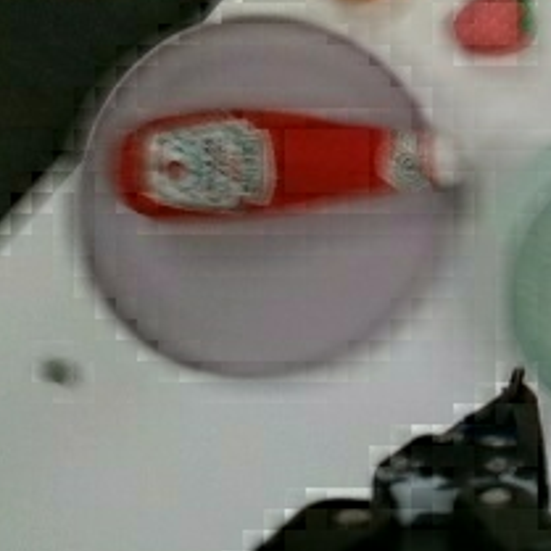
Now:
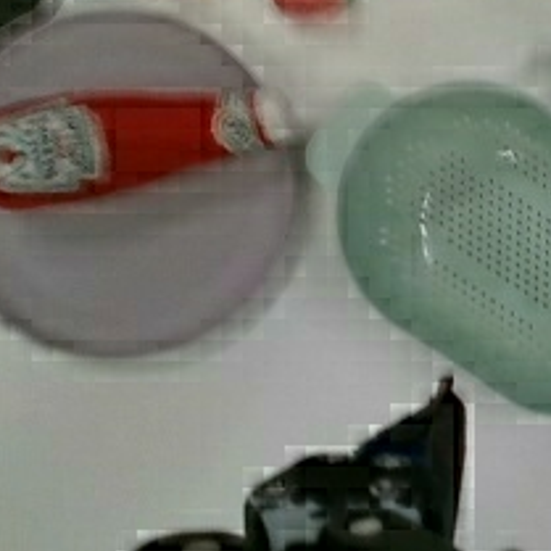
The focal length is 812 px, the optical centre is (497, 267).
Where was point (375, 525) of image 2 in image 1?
on the gripper
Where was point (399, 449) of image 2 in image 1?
on the gripper
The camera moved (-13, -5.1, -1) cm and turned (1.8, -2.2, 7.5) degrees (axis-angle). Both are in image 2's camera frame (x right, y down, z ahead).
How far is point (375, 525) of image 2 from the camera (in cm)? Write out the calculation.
Match in image 1: it moves with the camera, so can't triangulate
Depth ~ 10.1 cm
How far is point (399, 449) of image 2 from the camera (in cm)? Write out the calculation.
Match in image 1: it moves with the camera, so can't triangulate
Depth ~ 12.5 cm
